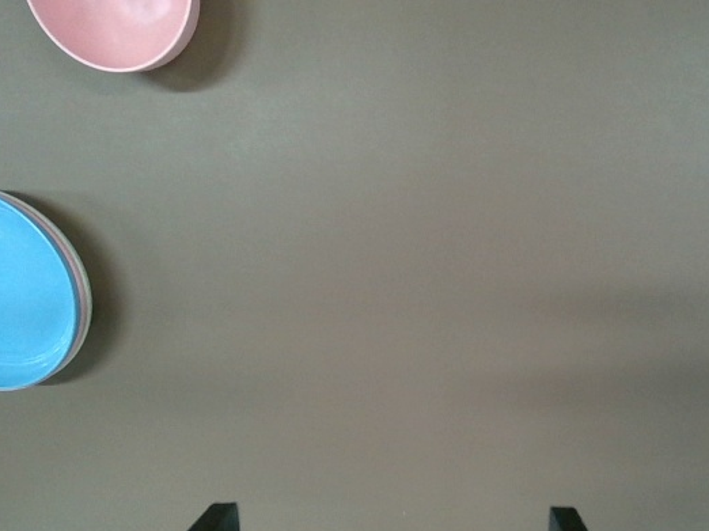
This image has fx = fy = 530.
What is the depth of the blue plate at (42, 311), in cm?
52.0
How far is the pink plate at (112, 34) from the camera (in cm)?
43.2
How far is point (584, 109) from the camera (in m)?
0.471
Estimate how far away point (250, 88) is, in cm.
47.7
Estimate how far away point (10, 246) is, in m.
0.507
